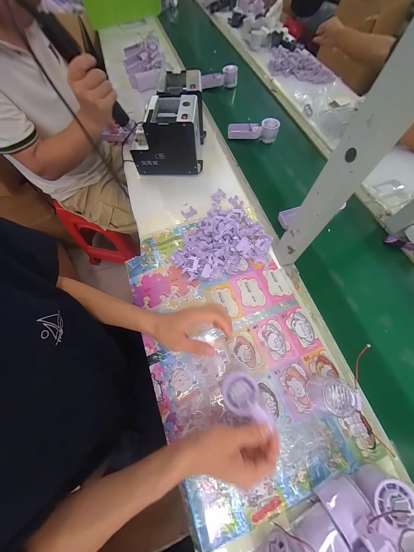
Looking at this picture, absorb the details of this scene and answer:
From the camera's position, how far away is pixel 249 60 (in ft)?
3.680

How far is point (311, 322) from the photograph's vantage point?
0.412 metres

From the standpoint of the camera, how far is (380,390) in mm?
406

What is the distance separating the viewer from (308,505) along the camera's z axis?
297 millimetres

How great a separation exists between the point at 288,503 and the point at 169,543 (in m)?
0.343

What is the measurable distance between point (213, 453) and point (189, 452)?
3.4 centimetres

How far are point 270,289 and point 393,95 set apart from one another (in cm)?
32.6

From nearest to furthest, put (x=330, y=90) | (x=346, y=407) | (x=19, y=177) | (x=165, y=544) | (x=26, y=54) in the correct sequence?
(x=346, y=407) → (x=165, y=544) → (x=26, y=54) → (x=330, y=90) → (x=19, y=177)

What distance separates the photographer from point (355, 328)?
43.1 centimetres

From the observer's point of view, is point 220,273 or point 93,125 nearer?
point 220,273

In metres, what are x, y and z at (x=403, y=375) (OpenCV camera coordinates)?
(0.399, 0.200, 0.394)

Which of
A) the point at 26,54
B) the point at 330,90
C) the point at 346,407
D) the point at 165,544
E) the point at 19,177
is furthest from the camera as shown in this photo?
the point at 19,177

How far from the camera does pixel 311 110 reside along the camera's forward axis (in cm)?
72.3

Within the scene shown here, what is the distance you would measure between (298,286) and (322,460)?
0.312 meters

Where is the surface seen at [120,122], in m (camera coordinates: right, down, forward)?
(-0.241, -0.426, 0.540)

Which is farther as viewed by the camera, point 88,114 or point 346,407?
point 88,114

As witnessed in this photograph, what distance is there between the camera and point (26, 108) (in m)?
0.521

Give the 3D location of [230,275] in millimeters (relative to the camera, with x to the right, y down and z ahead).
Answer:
(54, -2, 454)

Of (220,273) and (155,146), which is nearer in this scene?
(220,273)

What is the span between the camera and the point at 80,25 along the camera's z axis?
1126 millimetres

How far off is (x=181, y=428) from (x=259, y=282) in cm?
32.0

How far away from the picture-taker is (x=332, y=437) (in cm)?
33.4

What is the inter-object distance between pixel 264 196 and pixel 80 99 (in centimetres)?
58.2
